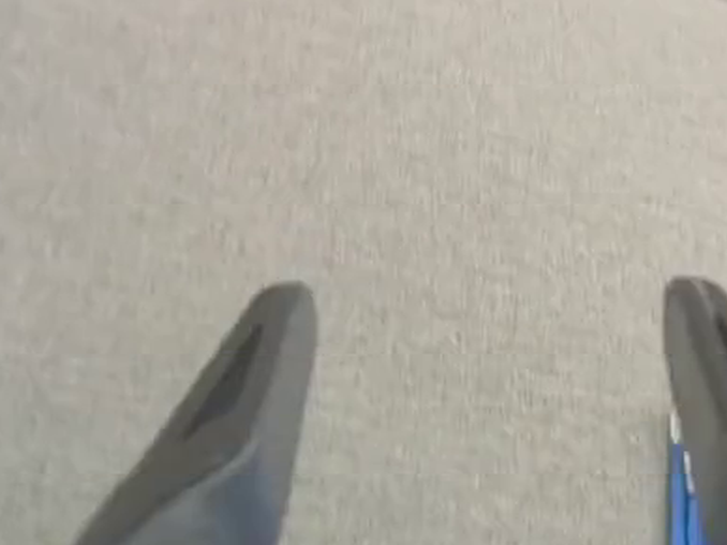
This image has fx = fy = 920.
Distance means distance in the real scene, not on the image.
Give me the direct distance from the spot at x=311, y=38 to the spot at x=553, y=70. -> 8.6 centimetres.
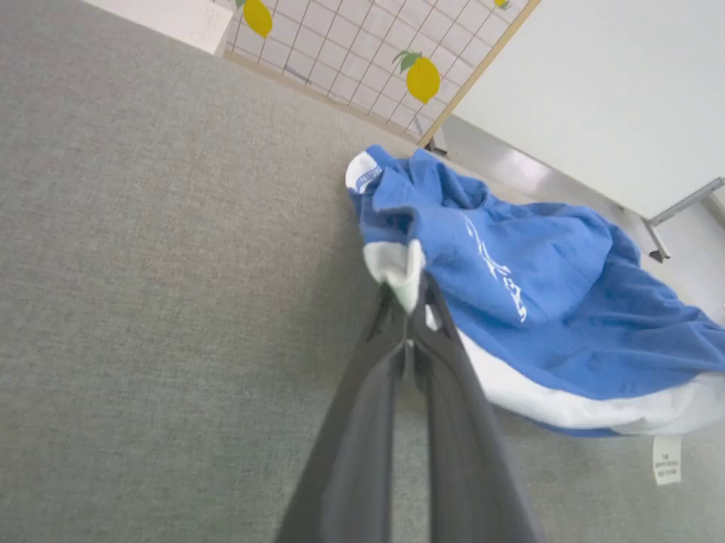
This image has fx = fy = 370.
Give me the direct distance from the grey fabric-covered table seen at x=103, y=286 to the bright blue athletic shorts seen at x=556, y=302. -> 22.3 centimetres.
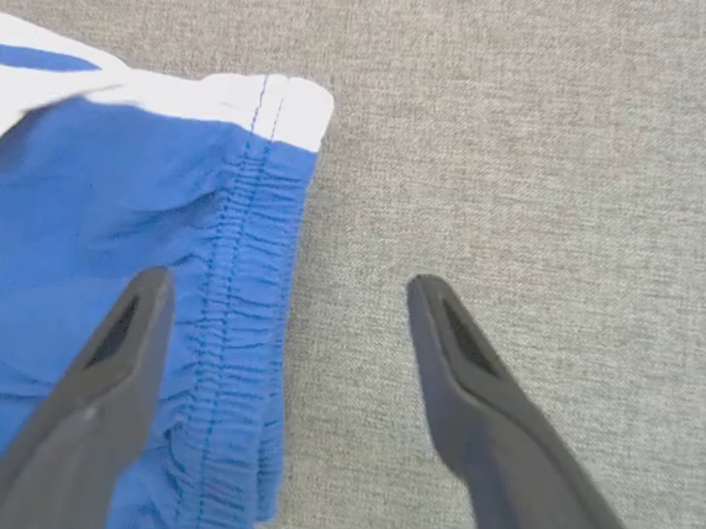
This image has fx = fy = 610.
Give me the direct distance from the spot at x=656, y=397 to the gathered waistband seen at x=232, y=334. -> 11.1 centimetres.
